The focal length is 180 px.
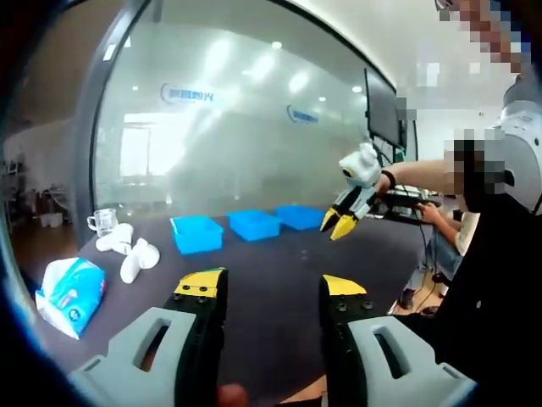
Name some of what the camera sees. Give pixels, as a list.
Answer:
- frosted glass wall (229, 127)

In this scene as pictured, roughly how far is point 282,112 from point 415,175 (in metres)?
0.754

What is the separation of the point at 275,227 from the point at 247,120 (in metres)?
0.530

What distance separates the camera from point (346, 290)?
0.083 meters

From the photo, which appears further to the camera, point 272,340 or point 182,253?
point 182,253

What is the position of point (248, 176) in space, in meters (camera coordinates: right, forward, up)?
(-0.128, 0.829, 0.096)

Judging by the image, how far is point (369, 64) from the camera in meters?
1.410

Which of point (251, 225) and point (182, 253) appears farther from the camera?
point (251, 225)

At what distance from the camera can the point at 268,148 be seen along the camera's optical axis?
0.868 m

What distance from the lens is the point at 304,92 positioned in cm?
94.6

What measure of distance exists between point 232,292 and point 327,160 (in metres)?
1.037

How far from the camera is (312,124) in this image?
101.4cm

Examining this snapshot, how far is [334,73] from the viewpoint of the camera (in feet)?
3.556

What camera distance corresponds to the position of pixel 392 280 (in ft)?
0.893

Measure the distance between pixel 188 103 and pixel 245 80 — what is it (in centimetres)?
30.1

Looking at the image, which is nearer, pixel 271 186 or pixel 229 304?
pixel 229 304

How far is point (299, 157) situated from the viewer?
989mm

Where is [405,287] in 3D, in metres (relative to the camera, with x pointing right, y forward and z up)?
(0.244, 0.242, -0.169)
